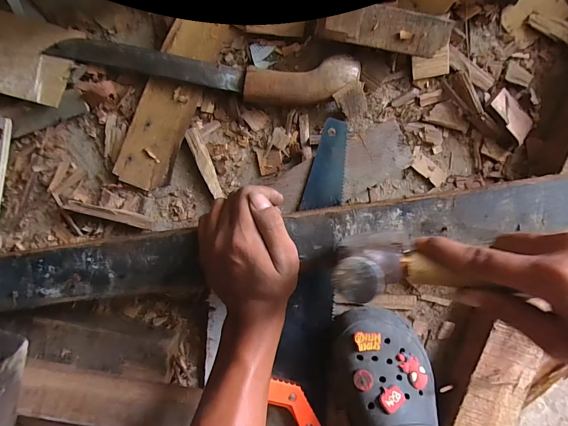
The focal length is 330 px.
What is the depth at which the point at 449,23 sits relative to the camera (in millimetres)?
348

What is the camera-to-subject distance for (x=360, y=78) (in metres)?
0.394

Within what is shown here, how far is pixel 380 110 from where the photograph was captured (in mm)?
398

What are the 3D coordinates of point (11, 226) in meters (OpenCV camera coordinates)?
(-0.344, 0.017, 0.410)

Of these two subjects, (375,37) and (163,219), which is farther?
(163,219)

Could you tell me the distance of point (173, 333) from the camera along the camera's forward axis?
409mm

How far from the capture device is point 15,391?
32.2 centimetres

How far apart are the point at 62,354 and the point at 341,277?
1.164ft

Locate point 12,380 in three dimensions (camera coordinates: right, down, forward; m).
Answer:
(-0.263, 0.163, 0.316)

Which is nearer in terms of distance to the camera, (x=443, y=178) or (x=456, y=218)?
(x=456, y=218)

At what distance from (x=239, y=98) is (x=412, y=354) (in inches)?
14.07

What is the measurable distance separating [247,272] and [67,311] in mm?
277

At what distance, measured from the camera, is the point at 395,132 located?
0.367 m

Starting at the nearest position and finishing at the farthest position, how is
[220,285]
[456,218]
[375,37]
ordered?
[220,285]
[456,218]
[375,37]

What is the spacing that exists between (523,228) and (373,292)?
0.207 m

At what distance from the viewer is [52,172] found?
16.13 inches

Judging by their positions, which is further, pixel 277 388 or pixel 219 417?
pixel 277 388

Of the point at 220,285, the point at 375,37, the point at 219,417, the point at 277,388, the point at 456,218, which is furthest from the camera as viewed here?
the point at 277,388

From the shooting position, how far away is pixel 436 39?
0.356 metres

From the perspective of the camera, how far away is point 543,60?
0.389 meters

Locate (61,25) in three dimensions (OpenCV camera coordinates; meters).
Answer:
(-0.272, -0.230, 0.399)

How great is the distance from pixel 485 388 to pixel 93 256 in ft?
1.445

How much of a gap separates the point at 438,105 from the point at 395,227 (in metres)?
0.177
